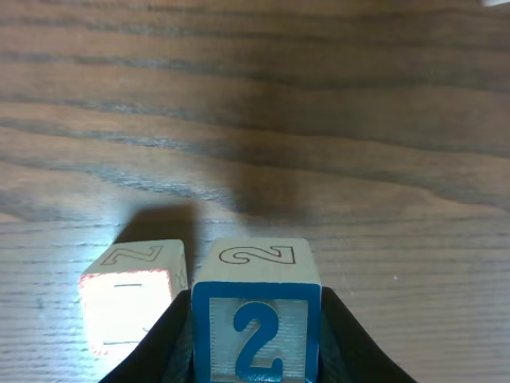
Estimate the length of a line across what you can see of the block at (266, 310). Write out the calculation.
True size ≈ 2.8 cm
Edges: (192, 310), (320, 310)
Apparent size = 320 − 192 = 128 px
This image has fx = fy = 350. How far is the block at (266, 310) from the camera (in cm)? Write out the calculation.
Depth = focal length × true size ÷ apparent size = 350 × 2.8 ÷ 128 = 7.7 cm
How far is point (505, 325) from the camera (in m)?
0.15
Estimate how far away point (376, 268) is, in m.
0.15
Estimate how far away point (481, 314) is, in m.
0.15
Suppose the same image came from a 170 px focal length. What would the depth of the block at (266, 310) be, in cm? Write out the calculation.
Depth = focal length × true size ÷ apparent size = 170 × 2.8 ÷ 128 = 3.7 cm
